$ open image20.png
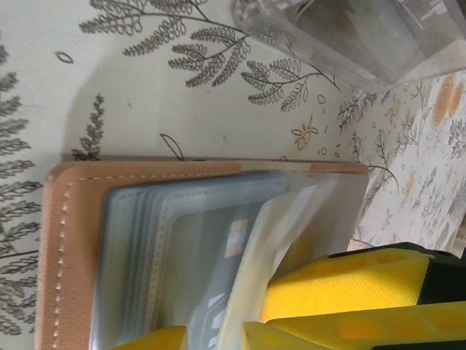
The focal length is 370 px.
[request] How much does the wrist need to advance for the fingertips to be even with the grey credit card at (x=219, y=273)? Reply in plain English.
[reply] Around 2.3 centimeters to go.
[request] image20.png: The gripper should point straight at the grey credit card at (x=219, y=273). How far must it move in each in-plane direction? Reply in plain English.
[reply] Translate 0.2 centimeters to the right and 0.5 centimeters up.
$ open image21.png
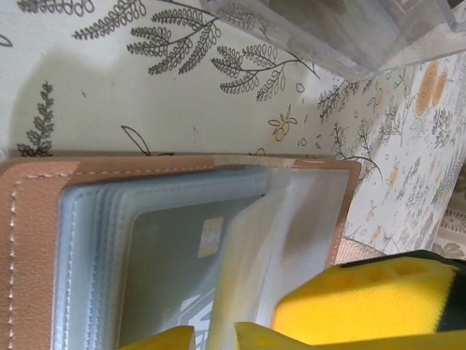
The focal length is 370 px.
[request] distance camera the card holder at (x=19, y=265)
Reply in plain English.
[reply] 7.0 centimeters, roughly.
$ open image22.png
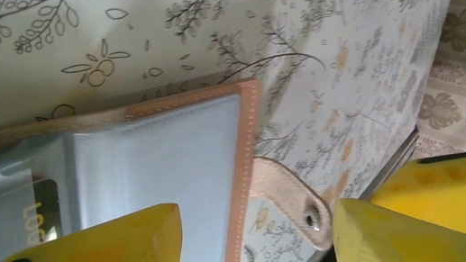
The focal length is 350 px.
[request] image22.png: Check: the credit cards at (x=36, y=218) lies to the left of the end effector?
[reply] Yes
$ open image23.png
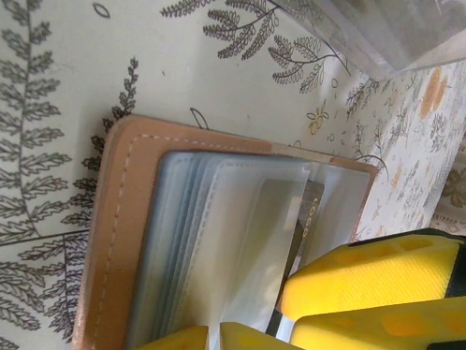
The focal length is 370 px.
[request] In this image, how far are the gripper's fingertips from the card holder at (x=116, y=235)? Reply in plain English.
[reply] It measures 4.1 centimeters.
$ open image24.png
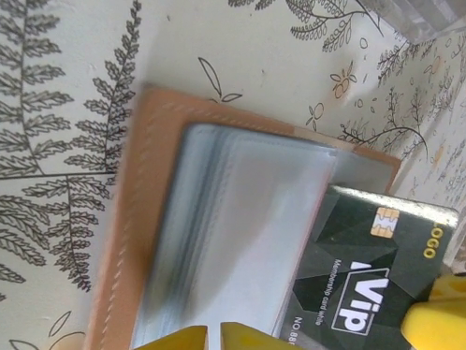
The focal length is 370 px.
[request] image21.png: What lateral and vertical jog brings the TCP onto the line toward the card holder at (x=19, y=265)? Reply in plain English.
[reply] 3.8 centimeters to the left and 3.1 centimeters up, roughly.
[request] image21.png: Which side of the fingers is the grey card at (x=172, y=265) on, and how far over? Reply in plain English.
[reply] Looks like 1.1 centimeters to the left.
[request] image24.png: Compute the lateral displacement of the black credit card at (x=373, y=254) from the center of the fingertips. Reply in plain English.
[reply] For the black credit card at (x=373, y=254): 5.8 centimeters to the right.
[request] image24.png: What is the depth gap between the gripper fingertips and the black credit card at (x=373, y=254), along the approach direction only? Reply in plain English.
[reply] Roughly 4.2 centimeters ahead of the tips.
